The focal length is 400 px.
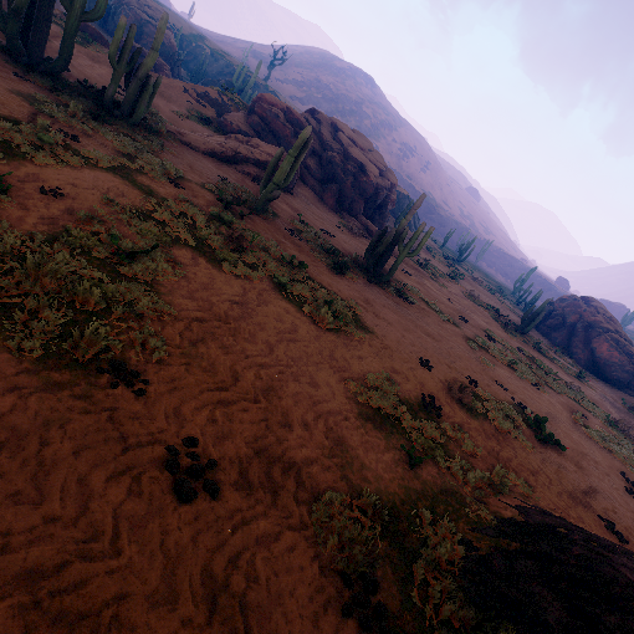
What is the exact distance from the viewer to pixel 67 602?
9.99 feet

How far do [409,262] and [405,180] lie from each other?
51.4 meters

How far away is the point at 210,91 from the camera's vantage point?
26.8m

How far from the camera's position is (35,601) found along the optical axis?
2.99m

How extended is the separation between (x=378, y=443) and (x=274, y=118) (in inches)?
928

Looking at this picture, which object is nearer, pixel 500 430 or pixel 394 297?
pixel 500 430

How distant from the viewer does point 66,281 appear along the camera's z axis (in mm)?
5753

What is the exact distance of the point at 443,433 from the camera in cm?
837

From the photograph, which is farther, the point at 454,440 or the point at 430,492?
the point at 454,440

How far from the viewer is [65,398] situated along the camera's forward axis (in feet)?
14.6

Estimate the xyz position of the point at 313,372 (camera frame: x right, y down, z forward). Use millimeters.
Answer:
(-33, 1052, 7630)

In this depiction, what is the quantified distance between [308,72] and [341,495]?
289 feet

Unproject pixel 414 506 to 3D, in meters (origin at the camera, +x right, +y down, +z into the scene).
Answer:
(1.49, 2.85, 5.89)

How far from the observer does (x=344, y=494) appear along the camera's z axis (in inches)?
211

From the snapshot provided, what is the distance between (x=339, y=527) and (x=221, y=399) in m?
2.30

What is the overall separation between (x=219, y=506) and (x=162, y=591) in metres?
0.96

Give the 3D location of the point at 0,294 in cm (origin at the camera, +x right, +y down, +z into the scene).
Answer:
(-383, -28, 518)

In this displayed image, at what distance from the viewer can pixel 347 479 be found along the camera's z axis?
18.5ft

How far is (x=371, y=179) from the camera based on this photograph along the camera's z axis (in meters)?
26.0

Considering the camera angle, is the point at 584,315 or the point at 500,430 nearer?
the point at 500,430

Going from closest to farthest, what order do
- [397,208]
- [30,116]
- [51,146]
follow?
[51,146] → [30,116] → [397,208]

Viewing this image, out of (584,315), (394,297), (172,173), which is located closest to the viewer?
(172,173)

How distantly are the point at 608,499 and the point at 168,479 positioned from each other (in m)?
11.7
